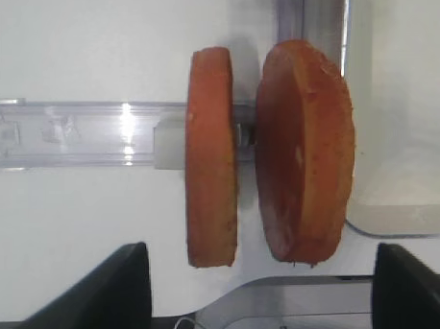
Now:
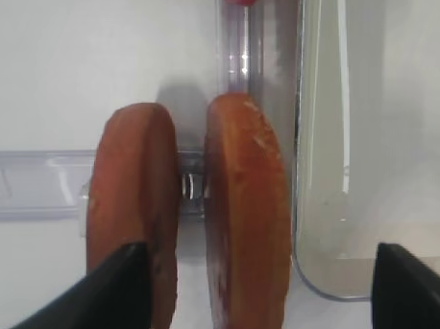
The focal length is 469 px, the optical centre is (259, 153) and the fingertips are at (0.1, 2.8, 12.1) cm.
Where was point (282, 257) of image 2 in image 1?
[348, 164]
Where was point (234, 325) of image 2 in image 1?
[304, 225]
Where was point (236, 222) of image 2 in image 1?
[310, 132]
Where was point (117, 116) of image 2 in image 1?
[200, 53]
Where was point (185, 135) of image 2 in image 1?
[237, 90]
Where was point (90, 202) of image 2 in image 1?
[189, 116]
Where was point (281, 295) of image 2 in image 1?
[345, 200]
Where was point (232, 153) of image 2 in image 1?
[303, 80]
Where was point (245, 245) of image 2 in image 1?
[318, 152]
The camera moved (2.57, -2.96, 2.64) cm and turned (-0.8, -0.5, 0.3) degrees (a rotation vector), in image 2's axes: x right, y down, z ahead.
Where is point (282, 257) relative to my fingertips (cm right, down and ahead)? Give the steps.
Same point in image 1: (348, 164)
Lens distortion: small
Without the rotation = (348, 164) rotated by (0.8, 0.5, -0.3) degrees = (352, 157)
Parallax in y = 157 - 257 = -100 px
Pixels from centre = 157 - 153 = 4 px
Depth = (focal length · move down - pixels from centre · move ahead) / parallax = (469 · (-2.96) - 4 · 2.64) / (-100) = (-1388.24 - 10.56) / (-100) = -1398.8 / (-100) = 14.0 cm
Right of the camera = (x - centre x) · depth / focal length = (282 - 259) · 14.0 / 469 = 0.7 cm
Down from the camera = (y - centre y) · depth / focal length = (257 - 153) · 14.0 / 469 = 3.1 cm
From the fingertips = (right, down, depth) - fingertips = (0.7, 3.1, 14.0) - (0.1, 2.8, 12.1) = (0.6, 0.3, 1.9) cm
Between the fingers? no
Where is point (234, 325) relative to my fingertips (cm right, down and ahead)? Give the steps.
Same point in image 1: (304, 225)
Lens distortion: small
Without the rotation = (304, 225) rotated by (0.8, 0.5, -0.3) degrees = (308, 218)
Parallax in y = 218 - 325 = -107 px
Pixels from centre = 218 - 153 = 65 px
Depth = (focal length · move down - pixels from centre · move ahead) / parallax = (469 · (-2.96) - 65 · 2.64) / (-107) = (-1388.24 - 171.6) / (-107) = -1559.84 / (-107) = 14.6 cm
Right of the camera = (x - centre x) · depth / focal length = (234 - 259) · 14.6 / 469 = -0.8 cm
Down from the camera = (y - centre y) · depth / focal length = (325 - 153) · 14.6 / 469 = 5.4 cm
From the fingertips = (right, down, depth) - fingertips = (-0.8, 5.4, 14.6) - (0.1, 2.8, 12.1) = (-0.9, 2.6, 2.5) cm
Between the fingers? no
